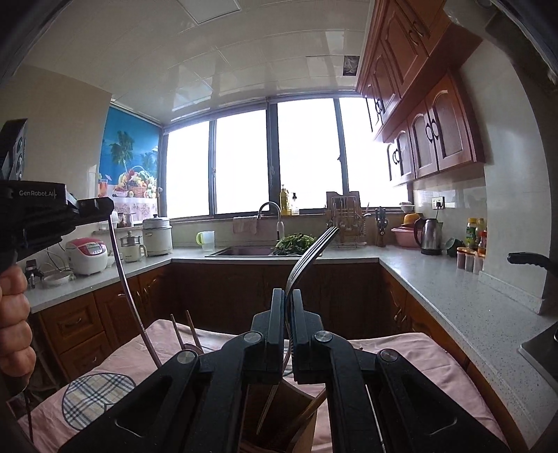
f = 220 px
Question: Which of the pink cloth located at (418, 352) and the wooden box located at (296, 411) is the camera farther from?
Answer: The pink cloth.

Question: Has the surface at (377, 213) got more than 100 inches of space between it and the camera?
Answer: No.

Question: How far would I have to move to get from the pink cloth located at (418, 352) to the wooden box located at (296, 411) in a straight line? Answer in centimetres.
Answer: 36.1 centimetres.

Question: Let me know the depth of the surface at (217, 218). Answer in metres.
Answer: 2.070 metres.

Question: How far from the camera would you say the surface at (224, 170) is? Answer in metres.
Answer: 2.094 metres.

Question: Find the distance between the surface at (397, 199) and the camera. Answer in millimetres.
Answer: 1776 millimetres.

